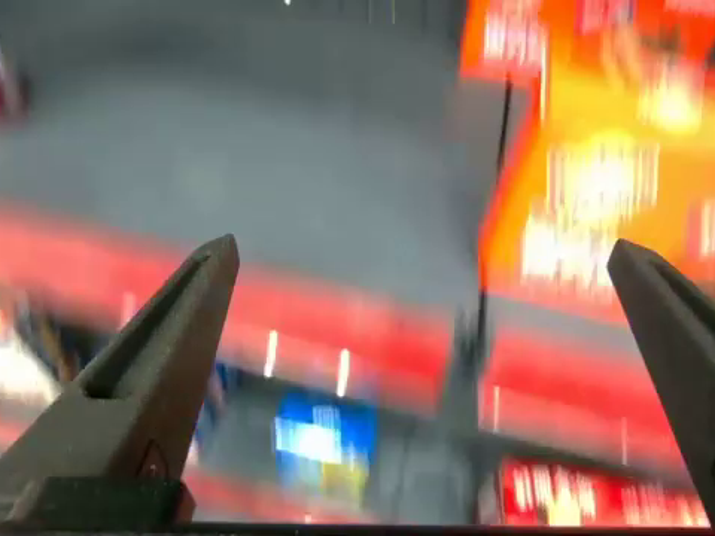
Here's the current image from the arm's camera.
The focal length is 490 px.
Query: Is the orange carton located at (x=633, y=194) or is the point at (x=389, y=228) the farther one from the camera? Answer in JSON.
Result: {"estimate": "point at (x=389, y=228)"}
Query: Say whether the point at (x=513, y=352) sits closer to the lens than the point at (x=660, y=325) does. Answer in JSON.
Result: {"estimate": false}
Query: please estimate depth for the point at (x=697, y=55)
(in mm) Answer in JSON.
Result: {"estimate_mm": 341}
Query: How far into the scene is the point at (x=43, y=167), counting from the camera, in mm? Answer in JSON.
Result: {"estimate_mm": 278}
